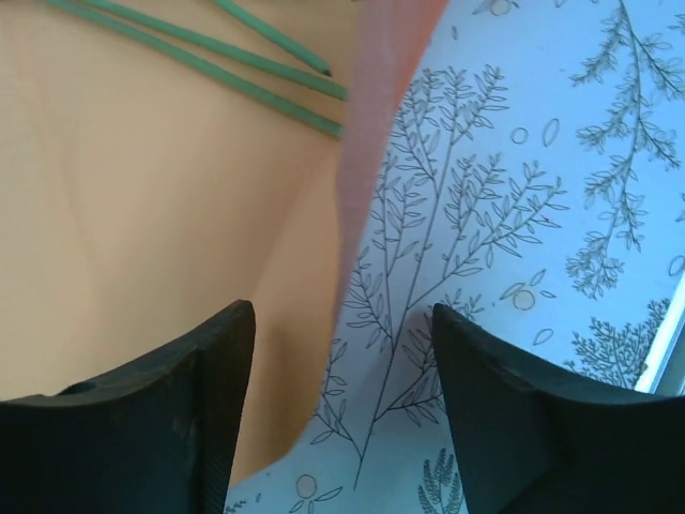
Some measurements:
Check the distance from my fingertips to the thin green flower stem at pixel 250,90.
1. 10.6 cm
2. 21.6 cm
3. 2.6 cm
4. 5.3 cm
1.
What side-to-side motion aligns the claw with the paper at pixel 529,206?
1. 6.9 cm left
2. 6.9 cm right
2.
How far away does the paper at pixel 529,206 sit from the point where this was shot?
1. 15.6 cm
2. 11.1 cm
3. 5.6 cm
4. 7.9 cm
1.
